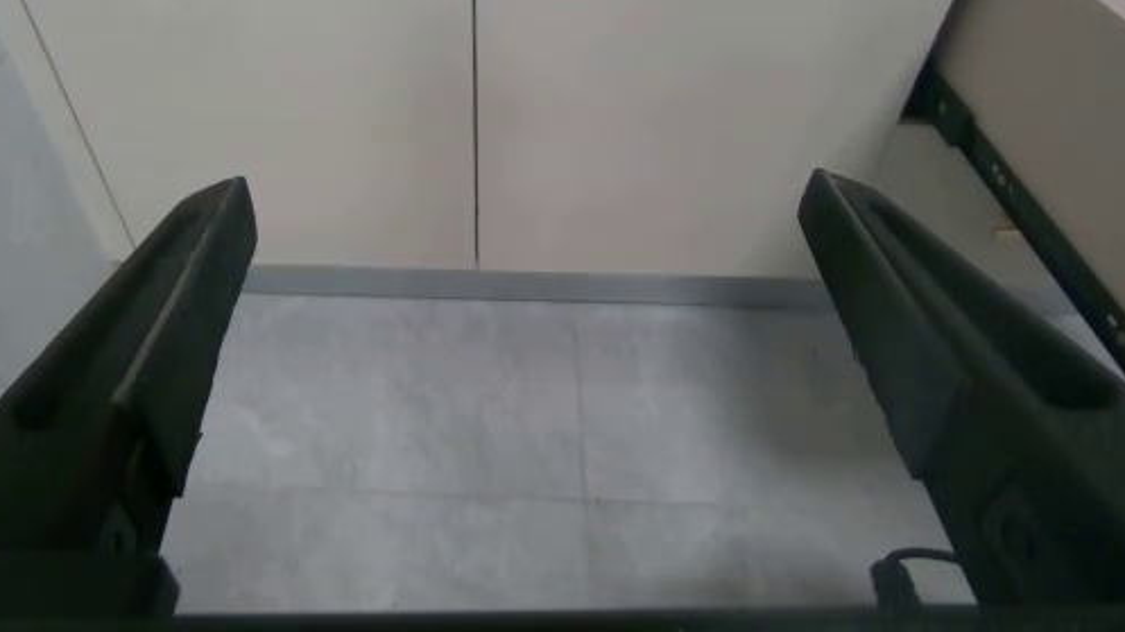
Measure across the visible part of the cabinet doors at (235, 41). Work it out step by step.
Real span ≈ 41.1 cm
Edge pixels: (44, 41), (471, 41)
Span in pixels = 471 - 44 = 427 px
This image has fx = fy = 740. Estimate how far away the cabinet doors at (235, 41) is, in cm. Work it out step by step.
Distance from the camera = focal length · real span / span in pixels = 740 · 41.1 / 427 = 71.2 cm
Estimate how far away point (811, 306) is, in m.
1.010
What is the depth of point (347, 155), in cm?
79.9
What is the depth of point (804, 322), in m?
0.993
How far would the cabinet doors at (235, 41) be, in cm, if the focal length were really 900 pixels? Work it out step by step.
Distance from the camera = focal length · real span / span in pixels = 900 · 41.1 / 427 = 86.6 cm
